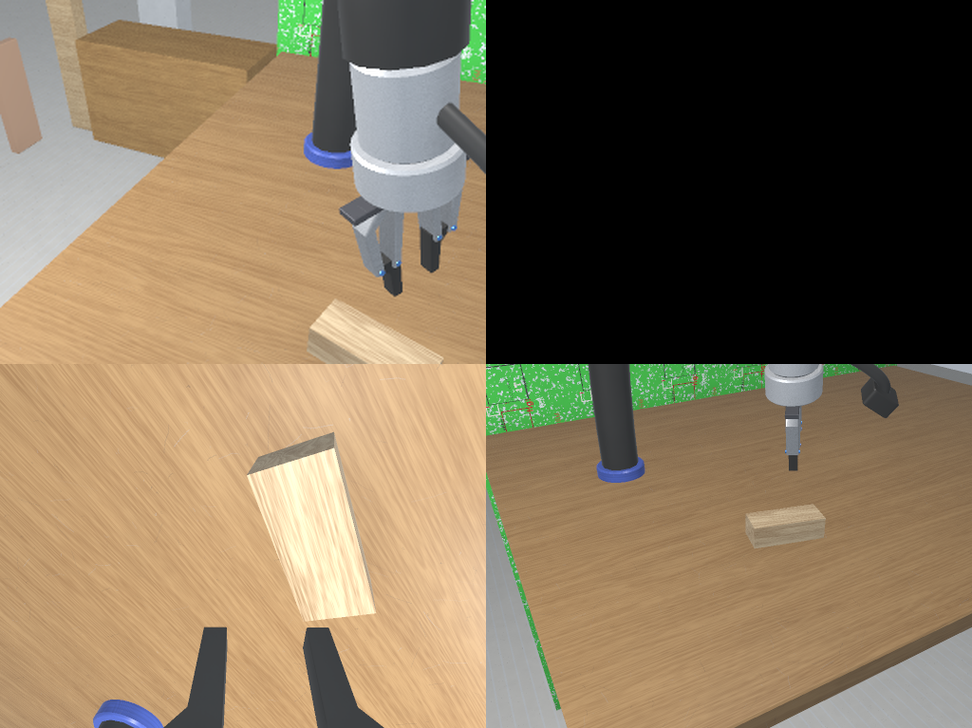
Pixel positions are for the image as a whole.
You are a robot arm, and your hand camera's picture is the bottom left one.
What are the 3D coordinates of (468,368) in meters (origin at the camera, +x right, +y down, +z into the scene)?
(0.108, -0.085, 0.155)

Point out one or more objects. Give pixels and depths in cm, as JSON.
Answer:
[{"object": "block", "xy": [314, 528], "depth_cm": 18.1}]

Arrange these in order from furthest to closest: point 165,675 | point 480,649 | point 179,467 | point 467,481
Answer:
point 165,675
point 480,649
point 179,467
point 467,481

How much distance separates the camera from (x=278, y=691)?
0.321 metres

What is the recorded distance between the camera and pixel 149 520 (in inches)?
9.69

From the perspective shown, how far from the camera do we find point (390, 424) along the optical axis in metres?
0.175

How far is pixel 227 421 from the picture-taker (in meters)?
0.194

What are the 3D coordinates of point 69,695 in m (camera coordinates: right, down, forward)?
(-0.229, 0.197, 0.428)

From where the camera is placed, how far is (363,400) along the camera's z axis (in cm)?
17.2

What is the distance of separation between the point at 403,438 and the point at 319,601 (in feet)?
0.349

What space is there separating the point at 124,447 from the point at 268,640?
194mm

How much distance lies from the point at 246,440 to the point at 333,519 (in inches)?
2.84

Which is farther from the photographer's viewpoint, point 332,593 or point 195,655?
point 195,655

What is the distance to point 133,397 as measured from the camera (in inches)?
7.84

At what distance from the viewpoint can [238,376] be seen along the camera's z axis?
179 millimetres

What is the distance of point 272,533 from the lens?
18.9cm

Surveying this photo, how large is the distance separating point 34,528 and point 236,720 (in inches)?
11.33

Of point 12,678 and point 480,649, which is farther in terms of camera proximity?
point 12,678
